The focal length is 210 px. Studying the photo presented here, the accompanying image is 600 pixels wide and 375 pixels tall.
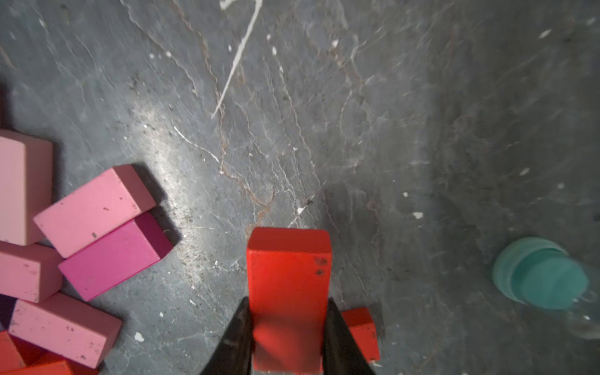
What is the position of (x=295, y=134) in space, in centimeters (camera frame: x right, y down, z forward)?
(0.4, -3.1, 13.0)

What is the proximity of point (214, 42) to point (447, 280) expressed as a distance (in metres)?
0.214

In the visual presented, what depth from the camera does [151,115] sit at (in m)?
0.127

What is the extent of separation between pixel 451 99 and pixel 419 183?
0.050 metres

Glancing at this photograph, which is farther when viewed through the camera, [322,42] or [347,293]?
[347,293]

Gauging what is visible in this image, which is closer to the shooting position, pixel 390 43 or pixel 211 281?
pixel 390 43

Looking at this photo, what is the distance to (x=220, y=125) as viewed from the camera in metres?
0.128

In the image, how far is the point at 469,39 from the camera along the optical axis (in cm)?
12.0

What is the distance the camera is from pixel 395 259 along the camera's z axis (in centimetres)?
15.0

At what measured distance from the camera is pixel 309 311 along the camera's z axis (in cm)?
7.9

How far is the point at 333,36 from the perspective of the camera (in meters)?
0.119

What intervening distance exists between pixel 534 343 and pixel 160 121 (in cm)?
31.6

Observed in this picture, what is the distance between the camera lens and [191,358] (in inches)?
6.55

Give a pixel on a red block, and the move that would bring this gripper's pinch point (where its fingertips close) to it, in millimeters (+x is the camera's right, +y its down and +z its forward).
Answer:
(289, 272), offset (0, -23, -21)

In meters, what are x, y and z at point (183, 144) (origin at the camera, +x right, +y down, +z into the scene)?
(-0.066, -0.025, 0.131)

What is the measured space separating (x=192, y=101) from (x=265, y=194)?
6.8 centimetres

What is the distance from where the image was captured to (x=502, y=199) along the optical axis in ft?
0.462

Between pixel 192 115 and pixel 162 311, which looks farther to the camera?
pixel 162 311
